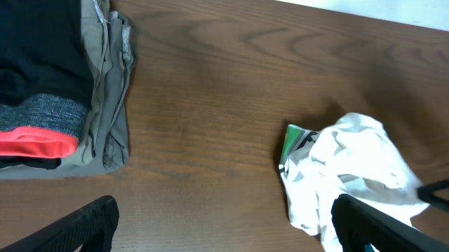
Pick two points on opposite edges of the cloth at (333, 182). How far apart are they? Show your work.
Actual span ≈ 18.4 cm
Opposite edges: (287, 196), (404, 161)
Apparent span = sqrt((404 - 287)^2 + (196 - 161)^2) = 122 px
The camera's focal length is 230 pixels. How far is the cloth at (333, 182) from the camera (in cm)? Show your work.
Depth = focal length * actual span / apparent span = 230 * 18.4 / 122 = 34.7 cm
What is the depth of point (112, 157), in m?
0.30
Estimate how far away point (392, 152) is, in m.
0.34
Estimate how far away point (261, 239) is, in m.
0.34
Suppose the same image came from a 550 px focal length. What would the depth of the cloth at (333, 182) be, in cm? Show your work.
Depth = focal length * actual span / apparent span = 550 * 18.4 / 122 = 83.0 cm
